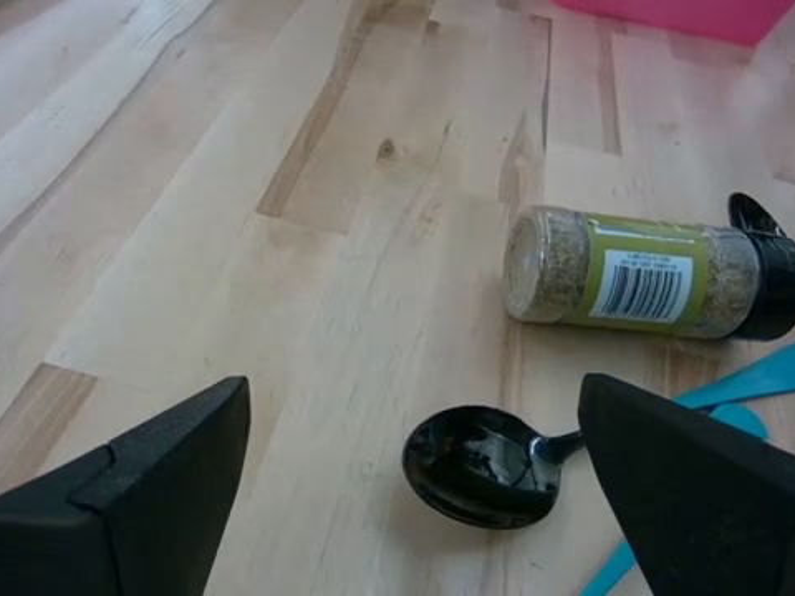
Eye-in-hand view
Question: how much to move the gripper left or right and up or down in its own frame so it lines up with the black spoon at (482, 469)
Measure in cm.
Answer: Right 2.3 cm; down 4.3 cm.

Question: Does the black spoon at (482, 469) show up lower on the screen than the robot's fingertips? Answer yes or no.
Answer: Yes.

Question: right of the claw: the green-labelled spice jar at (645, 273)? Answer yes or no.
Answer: yes

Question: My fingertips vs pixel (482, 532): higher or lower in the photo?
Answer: Higher.

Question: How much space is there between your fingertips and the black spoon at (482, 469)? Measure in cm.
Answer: Approximately 6.0 cm.

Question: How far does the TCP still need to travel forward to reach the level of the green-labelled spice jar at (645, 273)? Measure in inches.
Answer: Roughly 3.4 in.

